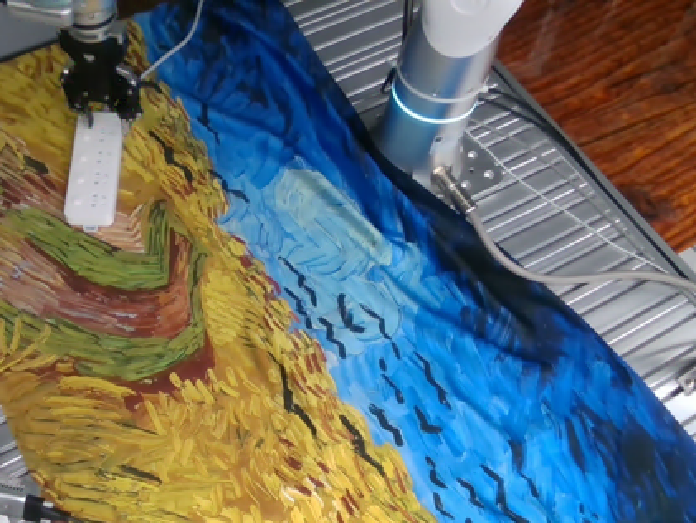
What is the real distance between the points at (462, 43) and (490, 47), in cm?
4.5
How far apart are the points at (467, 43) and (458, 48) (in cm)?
1.3
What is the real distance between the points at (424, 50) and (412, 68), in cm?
4.2
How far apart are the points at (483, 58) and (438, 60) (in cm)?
5.7
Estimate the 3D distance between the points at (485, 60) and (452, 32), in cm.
7.9
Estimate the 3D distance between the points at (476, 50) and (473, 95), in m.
0.10
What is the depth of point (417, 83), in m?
1.04
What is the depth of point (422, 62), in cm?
100.8
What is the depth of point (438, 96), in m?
1.04
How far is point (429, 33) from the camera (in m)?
0.97
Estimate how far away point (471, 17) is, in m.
0.91
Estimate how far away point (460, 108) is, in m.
1.06
